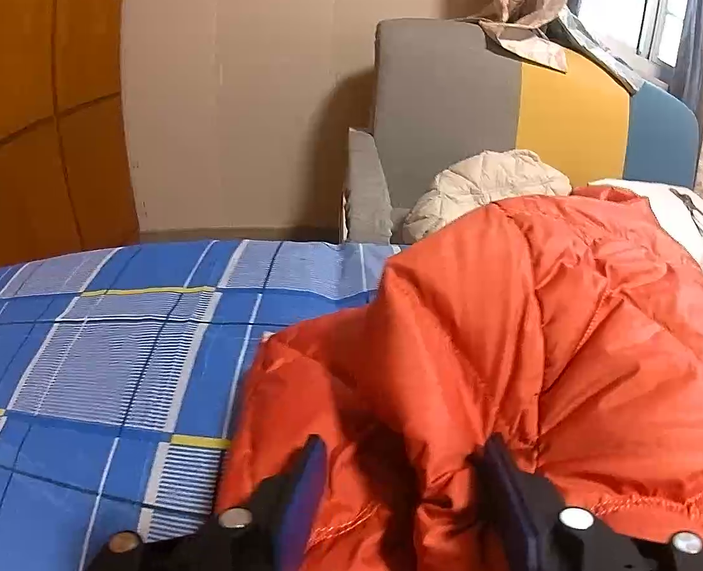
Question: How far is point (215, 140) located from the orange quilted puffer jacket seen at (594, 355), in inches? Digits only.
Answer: 57.0

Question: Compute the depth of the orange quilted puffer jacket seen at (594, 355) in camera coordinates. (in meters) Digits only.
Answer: 0.112

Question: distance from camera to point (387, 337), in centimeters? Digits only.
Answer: 12.3

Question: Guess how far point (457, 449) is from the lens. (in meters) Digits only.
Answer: 0.099

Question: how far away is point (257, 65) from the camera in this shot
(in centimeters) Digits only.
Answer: 116.7

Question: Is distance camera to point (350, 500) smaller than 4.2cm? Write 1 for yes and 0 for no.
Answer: 0

